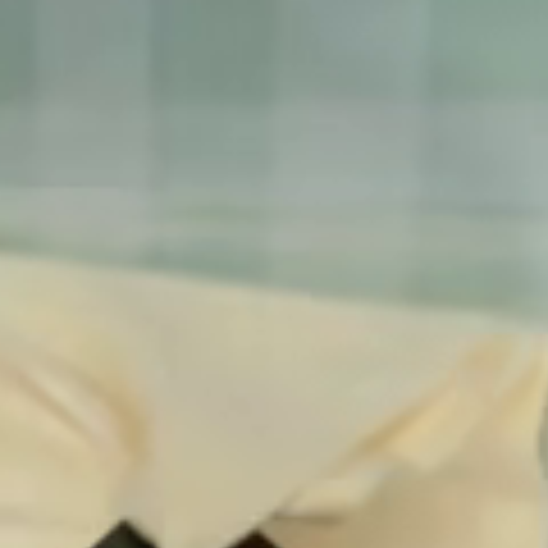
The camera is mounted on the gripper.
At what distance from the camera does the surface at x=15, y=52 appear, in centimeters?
about 31.4 cm
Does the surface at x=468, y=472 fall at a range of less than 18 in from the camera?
yep
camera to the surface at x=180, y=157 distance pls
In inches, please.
about 11.6 in
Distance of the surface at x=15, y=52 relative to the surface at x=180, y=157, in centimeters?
about 6.5 cm
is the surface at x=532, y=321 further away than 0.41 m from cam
nope
